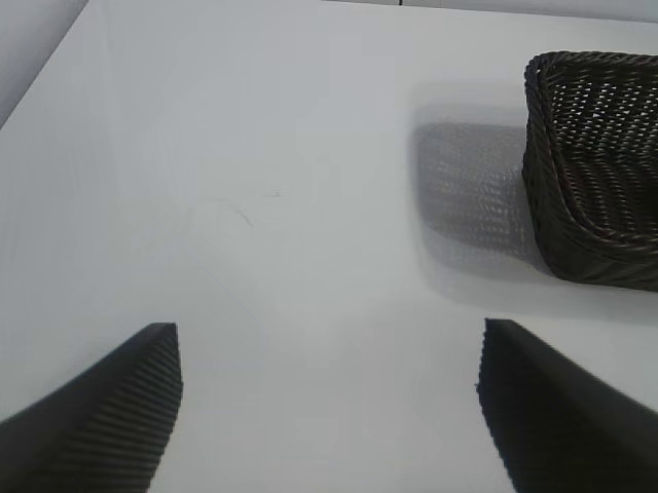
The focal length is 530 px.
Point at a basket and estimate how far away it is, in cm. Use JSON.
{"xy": [590, 158], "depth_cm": 49.6}
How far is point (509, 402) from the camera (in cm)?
10.8
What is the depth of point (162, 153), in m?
0.48
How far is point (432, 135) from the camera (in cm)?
51.8
